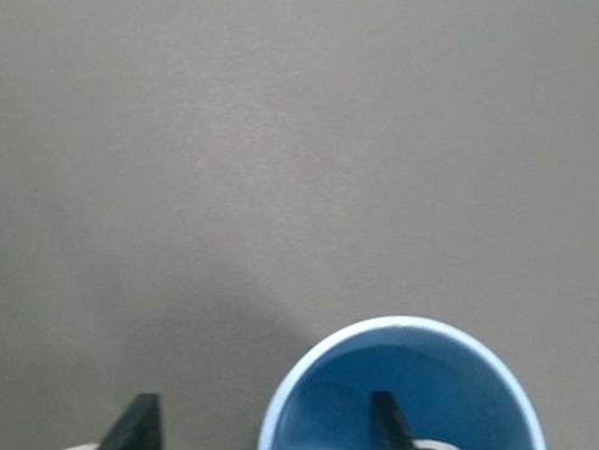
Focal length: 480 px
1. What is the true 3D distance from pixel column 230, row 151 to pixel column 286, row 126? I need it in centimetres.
3.5 cm
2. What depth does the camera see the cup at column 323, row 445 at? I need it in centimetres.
21.4 cm
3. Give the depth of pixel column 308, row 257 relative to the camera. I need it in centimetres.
24.5 cm
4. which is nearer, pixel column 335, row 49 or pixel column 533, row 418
Pixel column 533, row 418
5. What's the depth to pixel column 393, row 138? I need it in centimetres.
27.5 cm
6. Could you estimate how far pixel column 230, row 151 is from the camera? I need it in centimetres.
25.9 cm
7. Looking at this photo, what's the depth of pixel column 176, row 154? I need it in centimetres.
25.4 cm
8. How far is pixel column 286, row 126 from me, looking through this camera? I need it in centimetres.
26.8 cm
